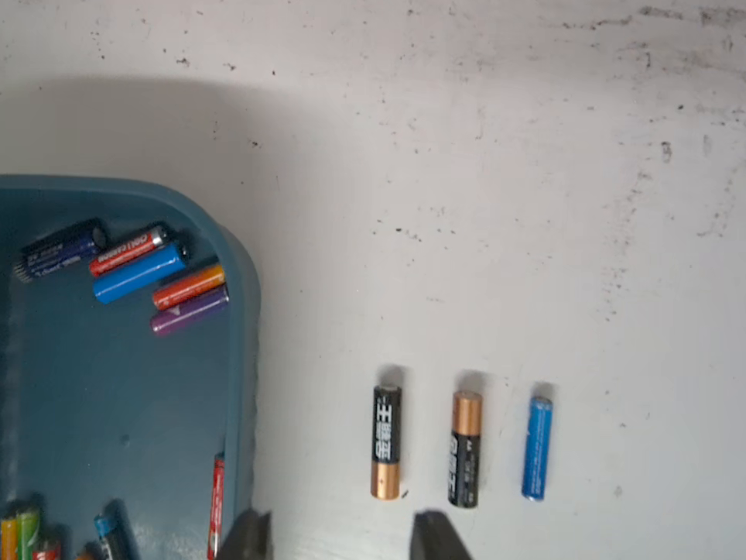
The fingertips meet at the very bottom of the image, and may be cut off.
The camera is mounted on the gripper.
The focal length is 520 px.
The blue battery at pixel <159, 263> lies ahead of the gripper tips, along the gripper axis, by 17 centimeters.
To bring the tool in line with the blue battery at pixel <159, 263>, nudge it left.
Aligning the TCP with the slim green battery at pixel <25, 515> requires a shift to the left.
